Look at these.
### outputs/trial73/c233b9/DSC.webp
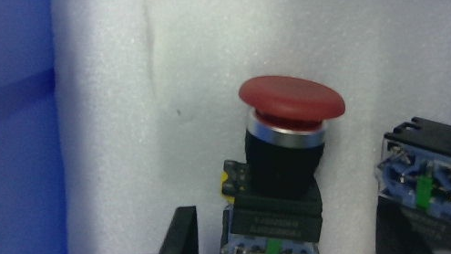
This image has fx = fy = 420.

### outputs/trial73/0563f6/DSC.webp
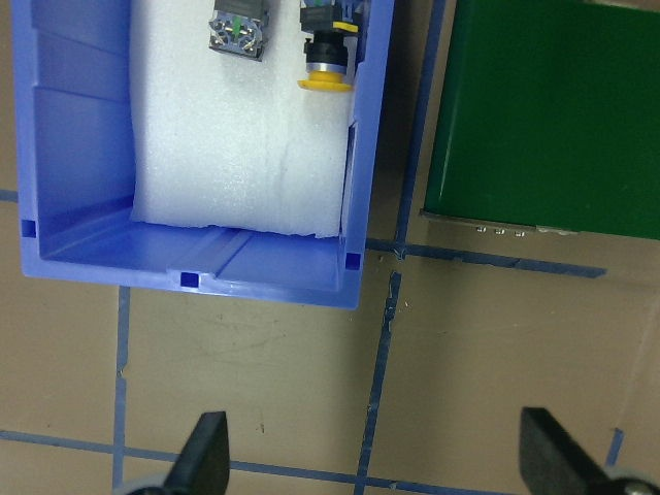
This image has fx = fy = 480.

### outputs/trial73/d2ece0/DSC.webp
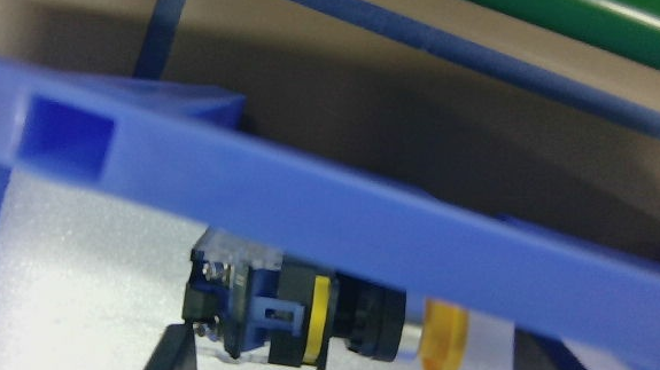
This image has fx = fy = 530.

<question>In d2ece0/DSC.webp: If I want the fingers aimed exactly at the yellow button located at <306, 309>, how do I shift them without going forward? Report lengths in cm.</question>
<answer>1.3 centimetres left; 1.4 centimetres up</answer>
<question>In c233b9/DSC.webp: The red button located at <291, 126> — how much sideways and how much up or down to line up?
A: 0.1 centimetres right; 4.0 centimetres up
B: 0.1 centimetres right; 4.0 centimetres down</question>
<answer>A</answer>
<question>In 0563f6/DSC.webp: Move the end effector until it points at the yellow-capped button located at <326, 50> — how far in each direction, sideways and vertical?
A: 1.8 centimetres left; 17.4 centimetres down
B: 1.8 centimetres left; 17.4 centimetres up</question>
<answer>B</answer>
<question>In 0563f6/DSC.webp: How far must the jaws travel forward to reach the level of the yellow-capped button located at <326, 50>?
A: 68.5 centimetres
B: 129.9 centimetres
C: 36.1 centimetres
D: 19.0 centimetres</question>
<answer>D</answer>
